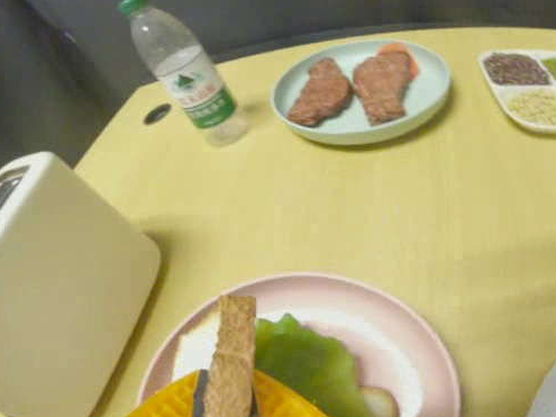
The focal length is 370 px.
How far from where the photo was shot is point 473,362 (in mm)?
194

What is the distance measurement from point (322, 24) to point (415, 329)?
1.972 feet

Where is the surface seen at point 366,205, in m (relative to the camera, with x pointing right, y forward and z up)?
(0.077, 0.314, 0.004)

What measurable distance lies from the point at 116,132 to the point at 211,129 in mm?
298

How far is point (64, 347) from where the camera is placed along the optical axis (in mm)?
225

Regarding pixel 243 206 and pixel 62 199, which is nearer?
pixel 62 199

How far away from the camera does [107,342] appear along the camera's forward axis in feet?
0.857

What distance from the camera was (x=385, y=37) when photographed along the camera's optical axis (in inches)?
20.30

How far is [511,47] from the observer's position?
390 millimetres

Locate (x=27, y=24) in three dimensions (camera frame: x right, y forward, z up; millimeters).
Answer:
(-548, 595, 504)

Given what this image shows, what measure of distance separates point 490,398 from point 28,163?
1.230ft

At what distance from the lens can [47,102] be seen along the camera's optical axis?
682mm

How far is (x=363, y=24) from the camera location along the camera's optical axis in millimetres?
567

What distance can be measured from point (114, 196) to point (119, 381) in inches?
11.62

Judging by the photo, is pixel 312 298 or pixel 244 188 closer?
pixel 312 298

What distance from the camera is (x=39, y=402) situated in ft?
0.657

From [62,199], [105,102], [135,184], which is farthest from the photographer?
[105,102]

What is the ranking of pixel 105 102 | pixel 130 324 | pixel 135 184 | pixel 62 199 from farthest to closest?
pixel 105 102 → pixel 135 184 → pixel 130 324 → pixel 62 199

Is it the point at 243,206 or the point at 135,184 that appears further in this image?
the point at 135,184

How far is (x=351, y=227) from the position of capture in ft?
0.998

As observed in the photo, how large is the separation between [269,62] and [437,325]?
531 mm

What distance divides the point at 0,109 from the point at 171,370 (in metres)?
0.724

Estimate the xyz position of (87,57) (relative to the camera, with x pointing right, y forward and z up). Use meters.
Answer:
(-0.428, 0.708, 0.414)
